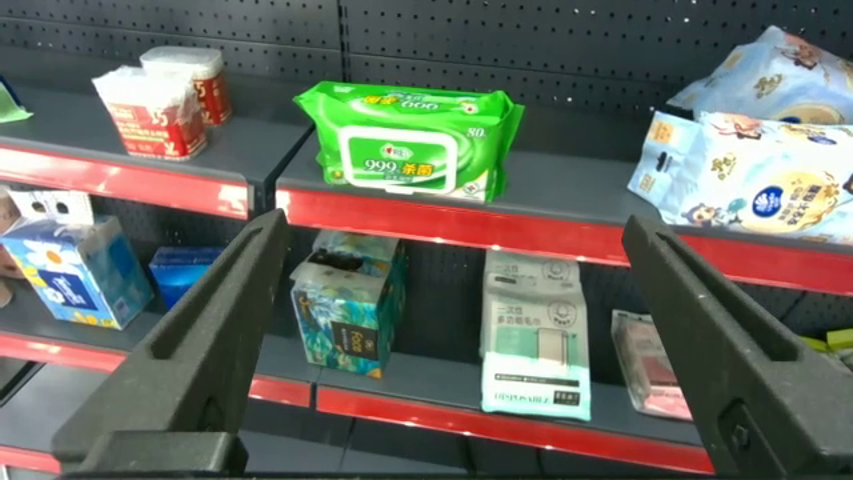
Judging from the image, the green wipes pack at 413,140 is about 7.3 in long.
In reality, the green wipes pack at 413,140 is 4.1 in wide.
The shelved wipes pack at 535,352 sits 28.0 in from the camera.
